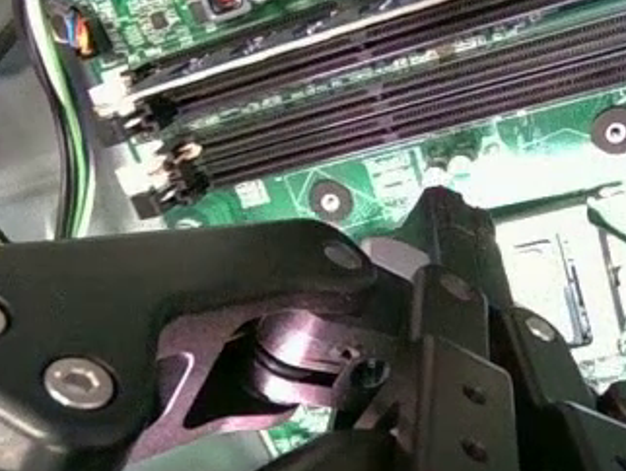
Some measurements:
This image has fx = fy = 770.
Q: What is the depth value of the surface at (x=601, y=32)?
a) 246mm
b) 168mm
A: b
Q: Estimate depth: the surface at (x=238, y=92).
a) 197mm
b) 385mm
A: a
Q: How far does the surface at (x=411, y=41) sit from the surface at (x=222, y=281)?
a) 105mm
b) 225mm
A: a
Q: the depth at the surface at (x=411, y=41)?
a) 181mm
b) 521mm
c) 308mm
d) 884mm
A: a
